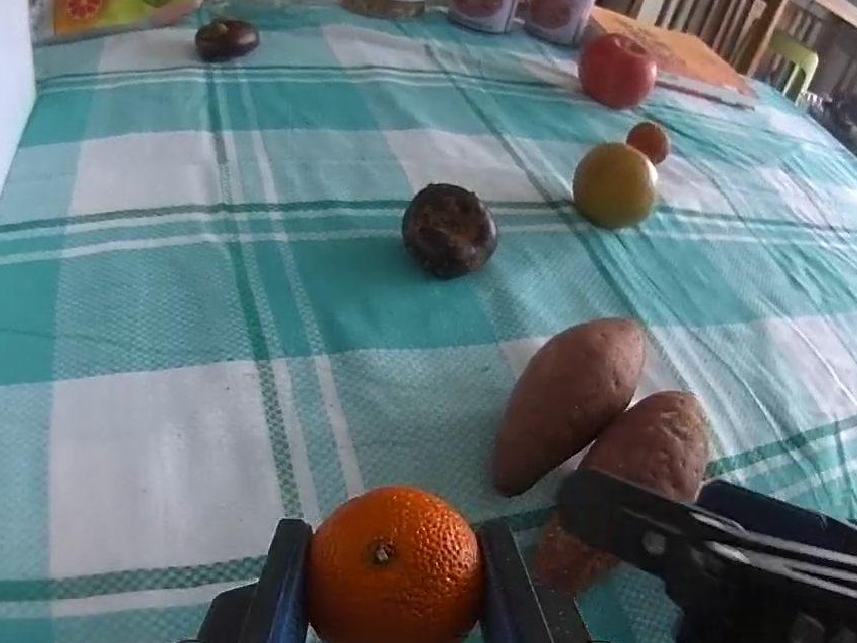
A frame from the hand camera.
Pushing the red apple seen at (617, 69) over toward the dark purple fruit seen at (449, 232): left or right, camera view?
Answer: Left.
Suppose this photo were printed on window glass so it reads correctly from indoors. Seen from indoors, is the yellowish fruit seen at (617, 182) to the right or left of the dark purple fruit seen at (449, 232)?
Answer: Right.
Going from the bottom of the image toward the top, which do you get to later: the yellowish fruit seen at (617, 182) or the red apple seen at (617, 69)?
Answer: The red apple.
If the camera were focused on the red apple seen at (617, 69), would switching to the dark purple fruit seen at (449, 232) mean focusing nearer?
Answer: Yes.
